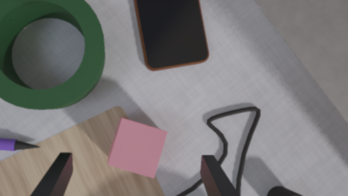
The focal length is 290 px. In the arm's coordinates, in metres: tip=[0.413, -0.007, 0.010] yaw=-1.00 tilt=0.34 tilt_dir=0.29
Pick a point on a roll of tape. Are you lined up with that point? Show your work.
Roll of tape: at (9, 23)
Where the gripper would land: (125, 141)
Error right in the image: about -0.106 m
Error up in the image: about 0.104 m
Image right, in the arm's axes = (cos(yaw), sin(yaw)) = (cos(-1.00), sin(-1.00)) = (0.540, -0.841)
Image up, in the arm's axes = (-sin(yaw), cos(yaw)) = (0.841, 0.540)
Move = error right * image right + error up * image up = -0.106 * (0.540, -0.841) + 0.104 * (0.841, 0.540) = (0.030, 0.145) m
Goal = tip + move = (0.413, -0.007) + (0.030, 0.145) = (0.443, 0.138) m
Distance to move = sqrt(0.030^2 + 0.145^2) = 0.148 m
Lined up (within 0.02 m)? 0.148 >= 0.02, so no
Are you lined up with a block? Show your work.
Block: at (137, 147)
Where the gripper would land: (125, 141)
Error right in the image: about 0.010 m
Error up in the image: about -0.005 m
Image right, in the arm's axes = (cos(yaw), sin(yaw)) = (cos(-1.00), sin(-1.00)) = (0.540, -0.841)
Image up, in the arm's axes = (-sin(yaw), cos(yaw)) = (0.841, 0.540)
Move = error right * image right + error up * image up = 0.010 * (0.540, -0.841) + (-0.005) * (0.841, 0.540) = (0.001, -0.011) m
Goal = tip + move = (0.413, -0.007) + (0.001, -0.011) = (0.414, -0.018) m
Distance to move = sqrt(0.001^2 + (-0.011)^2) = 0.011 m
Lined up (within 0.02 m)? 0.011 < 0.02, so yes
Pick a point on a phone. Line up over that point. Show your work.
Phone: at (166, 0)
Where the gripper would land: (125, 141)
Error right in the image: about 0.041 m
Error up in the image: about 0.141 m
Image right, in the arm's axes = (cos(yaw), sin(yaw)) = (cos(-1.00), sin(-1.00)) = (0.540, -0.841)
Image up, in the arm's axes = (-sin(yaw), cos(yaw)) = (0.841, 0.540)
Move = error right * image right + error up * image up = 0.041 * (0.540, -0.841) + 0.141 * (0.841, 0.540) = (0.141, 0.042) m
Goal = tip + move = (0.413, -0.007) + (0.141, 0.042) = (0.554, 0.035) m
Distance to move = sqrt(0.141^2 + 0.042^2) = 0.147 m
Lined up before the move (within 0.02 m)? 0.147 >= 0.02, so no
